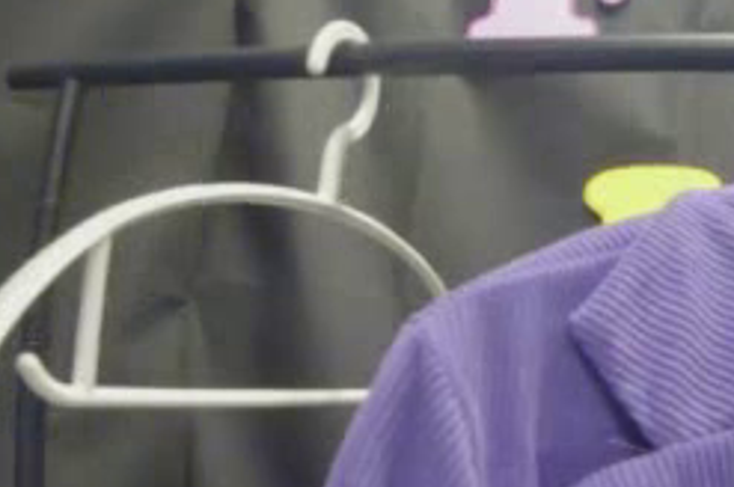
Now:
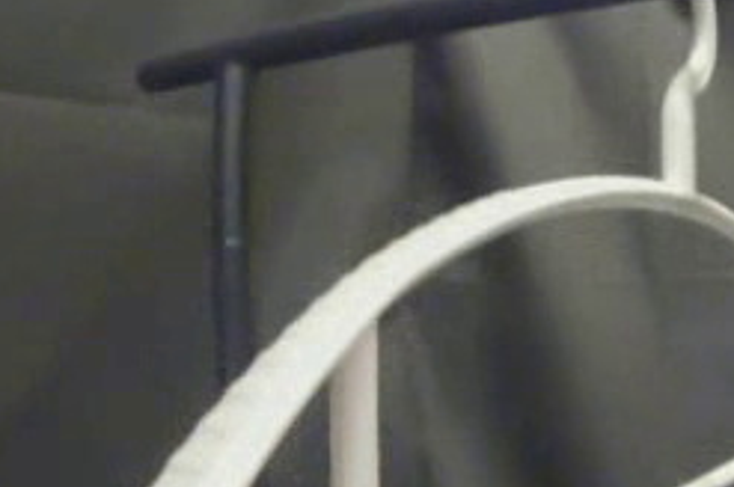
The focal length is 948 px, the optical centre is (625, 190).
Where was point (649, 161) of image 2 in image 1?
[408, 198]
